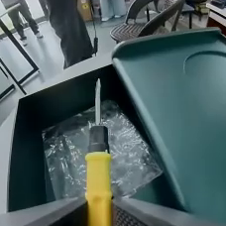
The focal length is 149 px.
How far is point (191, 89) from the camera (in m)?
0.11
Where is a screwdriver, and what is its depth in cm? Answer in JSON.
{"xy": [97, 209], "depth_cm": 9.0}
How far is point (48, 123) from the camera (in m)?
0.19
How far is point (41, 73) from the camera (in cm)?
170.3
